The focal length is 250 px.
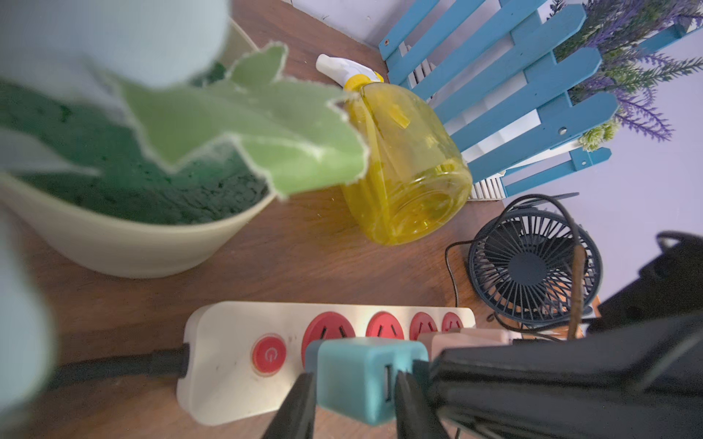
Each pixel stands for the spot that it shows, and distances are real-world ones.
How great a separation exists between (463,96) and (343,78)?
0.137 m

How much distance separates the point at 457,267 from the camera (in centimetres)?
32.2

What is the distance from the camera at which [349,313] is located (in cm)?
15.9

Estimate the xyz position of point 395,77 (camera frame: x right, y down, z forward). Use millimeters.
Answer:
(62, -207, 351)

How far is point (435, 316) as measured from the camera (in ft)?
0.743

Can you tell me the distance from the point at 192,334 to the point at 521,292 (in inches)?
13.58

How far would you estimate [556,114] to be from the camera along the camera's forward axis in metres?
0.226

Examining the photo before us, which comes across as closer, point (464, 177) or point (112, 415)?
point (112, 415)

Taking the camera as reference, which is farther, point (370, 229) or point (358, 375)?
point (370, 229)

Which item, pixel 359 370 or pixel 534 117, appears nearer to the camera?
pixel 359 370

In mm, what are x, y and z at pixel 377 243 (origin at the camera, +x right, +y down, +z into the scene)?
(25, 11, 241)

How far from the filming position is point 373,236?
0.213 meters

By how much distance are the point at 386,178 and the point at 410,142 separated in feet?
0.102

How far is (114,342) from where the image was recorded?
109mm

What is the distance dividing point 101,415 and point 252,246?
94mm

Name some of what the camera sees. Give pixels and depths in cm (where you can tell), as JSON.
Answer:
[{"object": "yellow spray bottle", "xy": [411, 182], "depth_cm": 17.3}, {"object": "red button", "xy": [269, 355], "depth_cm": 12.2}, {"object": "teal plug adapter", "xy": [357, 365]}]

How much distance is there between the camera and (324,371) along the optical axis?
114 mm

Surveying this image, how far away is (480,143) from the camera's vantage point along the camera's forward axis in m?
0.281
